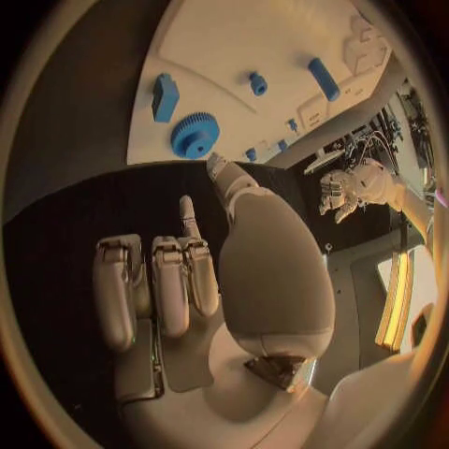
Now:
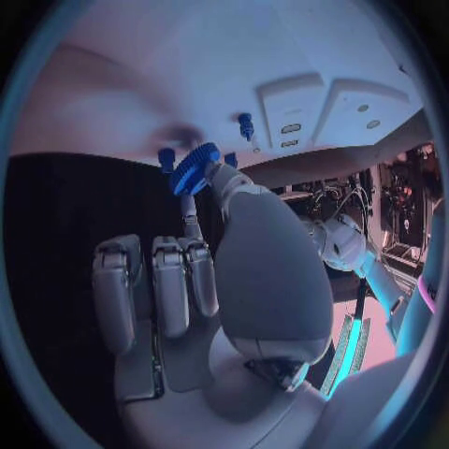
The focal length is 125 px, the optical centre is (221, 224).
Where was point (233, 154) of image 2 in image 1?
[283, 140]
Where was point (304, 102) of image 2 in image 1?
[317, 105]
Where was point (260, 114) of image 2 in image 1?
[299, 117]
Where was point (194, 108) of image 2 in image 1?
[271, 125]
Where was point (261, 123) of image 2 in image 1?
[298, 120]
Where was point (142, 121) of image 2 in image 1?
[248, 135]
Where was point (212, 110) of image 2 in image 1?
[278, 123]
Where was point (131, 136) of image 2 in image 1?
[239, 144]
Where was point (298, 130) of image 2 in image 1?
[318, 115]
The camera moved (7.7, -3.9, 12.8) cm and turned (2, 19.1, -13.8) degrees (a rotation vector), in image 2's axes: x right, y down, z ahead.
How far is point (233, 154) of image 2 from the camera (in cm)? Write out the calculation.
Same point in image 1: (283, 140)
Lens distortion: too large to triangulate
Depth by eye ~ 18.5 cm
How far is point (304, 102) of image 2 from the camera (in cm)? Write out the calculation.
Same point in image 1: (317, 105)
Lens distortion: too large to triangulate
Depth by eye ~ 7.5 cm
